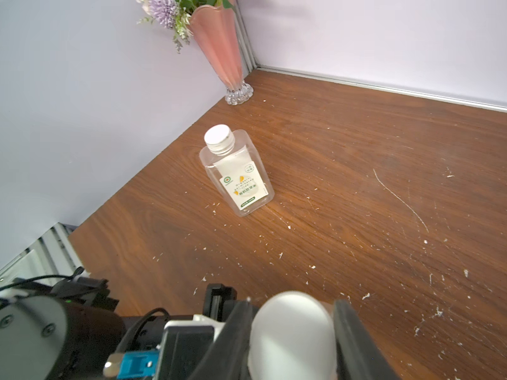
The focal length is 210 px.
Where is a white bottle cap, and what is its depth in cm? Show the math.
Pixel: (219, 137)
Edge pixels: (213, 126), (226, 152)
Size in pixels = √((226 - 213)² + (152 - 126)²) = 29 px
Physical size ≈ 4.3 cm
Depth = focal length · physical size / size in pixels = 210 · 4.3 / 29 = 31.1 cm
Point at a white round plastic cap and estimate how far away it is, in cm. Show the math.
Pixel: (293, 343)
Edge pixels: (250, 335), (334, 335)
Size in pixels = 334 - 250 = 84 px
Physical size ≈ 3.1 cm
Depth = focal length · physical size / size in pixels = 210 · 3.1 / 84 = 7.8 cm
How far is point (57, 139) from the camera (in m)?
0.456
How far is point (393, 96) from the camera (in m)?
0.535
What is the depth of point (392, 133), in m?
0.467
